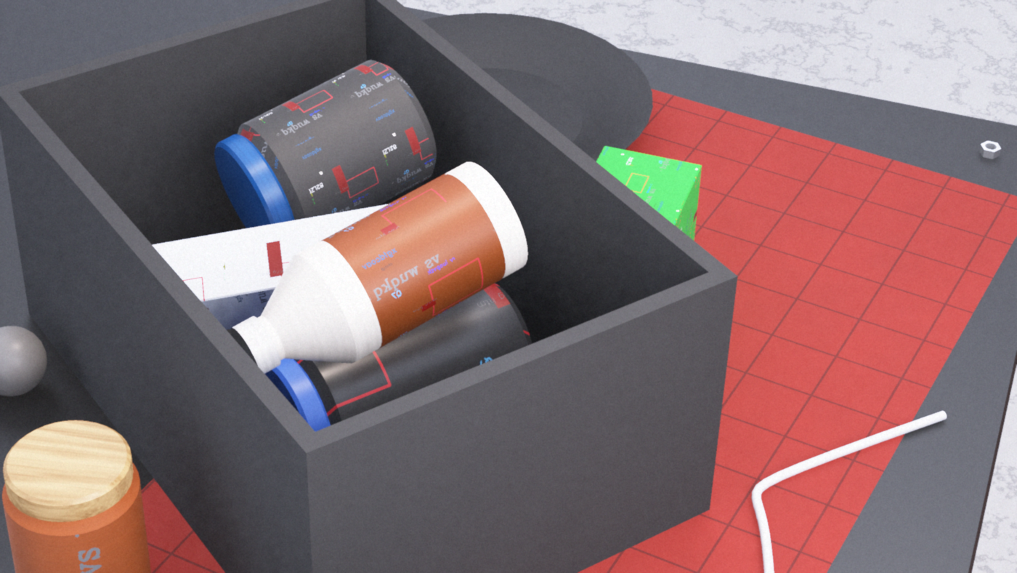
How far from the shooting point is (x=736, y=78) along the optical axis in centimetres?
152.4

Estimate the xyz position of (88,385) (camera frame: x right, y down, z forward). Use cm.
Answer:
(-25.7, 6.1, 120.2)

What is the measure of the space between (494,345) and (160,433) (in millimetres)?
197

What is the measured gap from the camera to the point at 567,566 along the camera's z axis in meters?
1.087

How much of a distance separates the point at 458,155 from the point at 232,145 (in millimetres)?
152

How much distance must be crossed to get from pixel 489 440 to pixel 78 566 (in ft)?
0.725

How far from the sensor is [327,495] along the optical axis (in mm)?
942

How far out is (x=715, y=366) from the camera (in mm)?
1067

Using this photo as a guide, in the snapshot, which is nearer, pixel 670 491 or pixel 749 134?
pixel 670 491

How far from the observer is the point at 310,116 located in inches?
45.95

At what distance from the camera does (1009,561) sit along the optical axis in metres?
2.273

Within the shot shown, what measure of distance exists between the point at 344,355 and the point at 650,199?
0.944ft

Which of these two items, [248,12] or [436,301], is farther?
[248,12]

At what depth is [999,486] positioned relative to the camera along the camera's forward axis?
2.374 m

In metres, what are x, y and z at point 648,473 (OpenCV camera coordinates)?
(0.077, 0.104, 1.085)

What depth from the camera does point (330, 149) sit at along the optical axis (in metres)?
1.161

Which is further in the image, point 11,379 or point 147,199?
point 147,199
